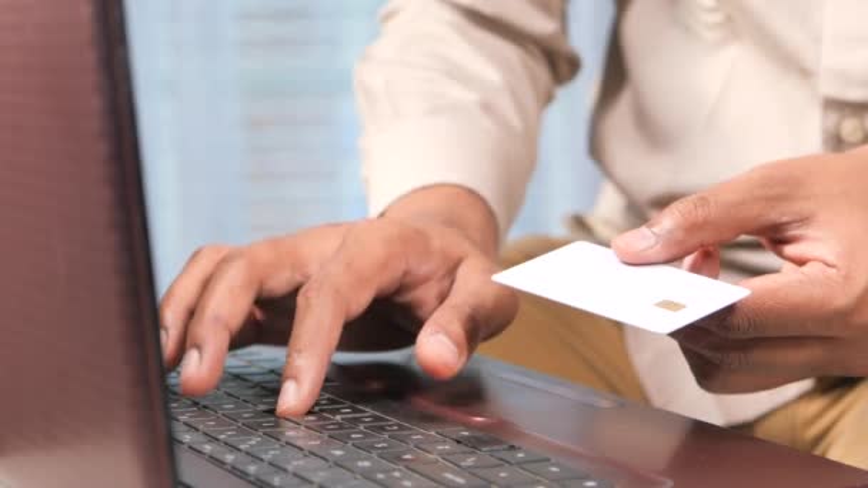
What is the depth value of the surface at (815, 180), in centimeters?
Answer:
68.7
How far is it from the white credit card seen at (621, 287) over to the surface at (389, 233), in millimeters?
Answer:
142
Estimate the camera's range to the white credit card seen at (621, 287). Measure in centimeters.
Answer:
65.6
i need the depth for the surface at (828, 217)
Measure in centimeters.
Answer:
68.4
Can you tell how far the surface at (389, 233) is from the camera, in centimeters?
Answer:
77.1
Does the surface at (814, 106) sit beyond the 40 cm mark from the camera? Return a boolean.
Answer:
true
